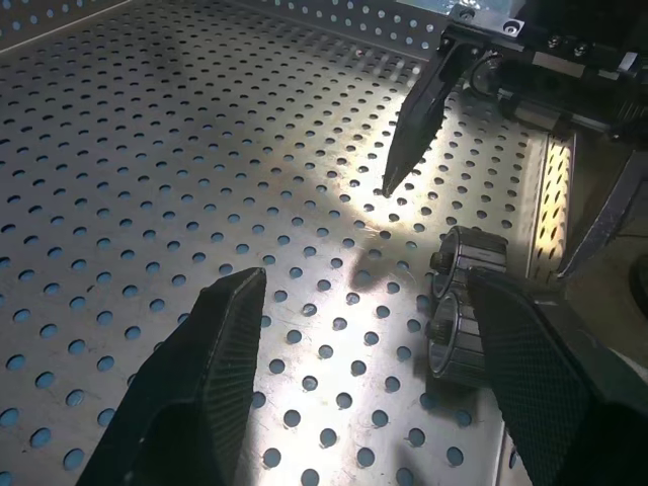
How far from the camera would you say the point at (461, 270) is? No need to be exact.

Approximately 173 mm.

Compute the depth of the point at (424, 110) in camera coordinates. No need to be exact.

Approximately 170 mm.

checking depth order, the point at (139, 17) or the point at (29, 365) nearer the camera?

The point at (29, 365).

